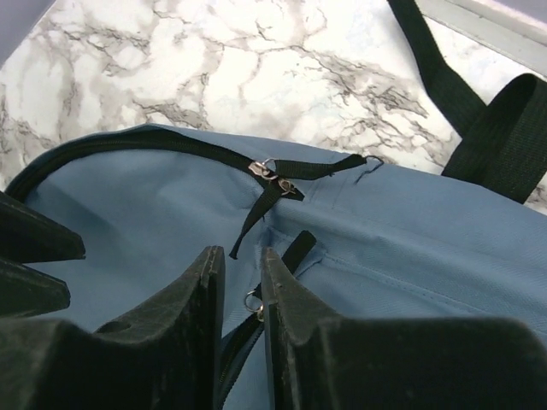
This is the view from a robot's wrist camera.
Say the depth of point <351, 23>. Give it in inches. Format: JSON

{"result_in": 13.1}

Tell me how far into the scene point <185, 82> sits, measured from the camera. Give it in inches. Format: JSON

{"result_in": 14.3}

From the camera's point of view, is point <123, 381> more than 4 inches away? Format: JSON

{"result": false}

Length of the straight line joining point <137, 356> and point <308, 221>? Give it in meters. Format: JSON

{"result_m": 0.164}

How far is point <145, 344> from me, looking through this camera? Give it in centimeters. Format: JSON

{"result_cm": 5.4}

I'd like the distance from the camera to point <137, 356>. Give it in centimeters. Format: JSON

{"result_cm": 5.0}

